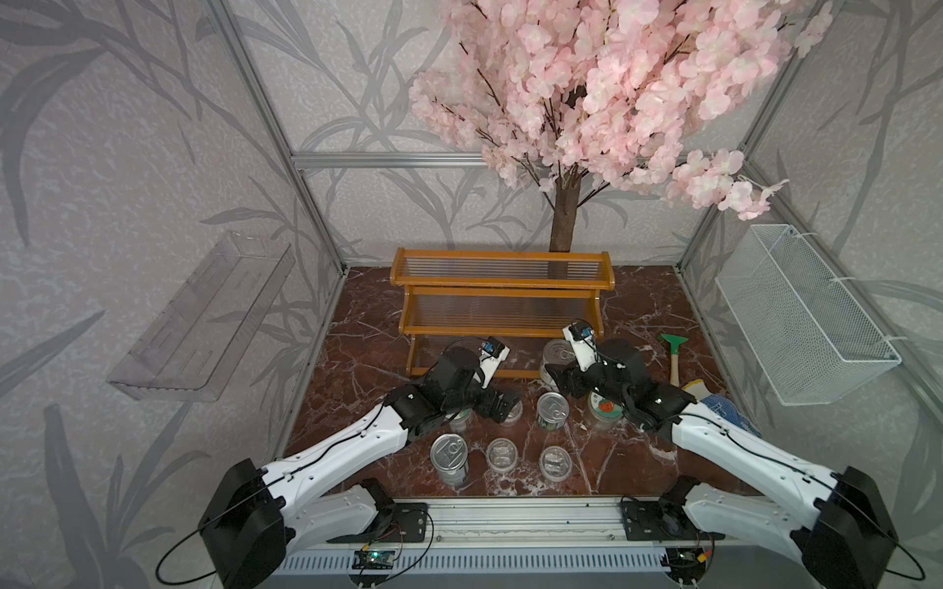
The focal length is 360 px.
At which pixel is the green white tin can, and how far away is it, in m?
(450, 453), 0.735 m
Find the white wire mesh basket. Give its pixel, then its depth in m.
(811, 334), 0.630 m
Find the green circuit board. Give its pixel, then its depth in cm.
(384, 556), 72.1 cm
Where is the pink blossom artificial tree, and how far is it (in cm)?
(602, 94), 46.7 cm
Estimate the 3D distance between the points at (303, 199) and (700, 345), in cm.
120.7
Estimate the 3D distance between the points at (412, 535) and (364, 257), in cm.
85.5
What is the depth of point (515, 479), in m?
0.809
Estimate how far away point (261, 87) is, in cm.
81.7
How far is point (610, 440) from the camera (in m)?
0.863
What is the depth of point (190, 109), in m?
0.675
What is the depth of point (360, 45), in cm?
78.0
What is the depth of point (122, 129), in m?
0.552
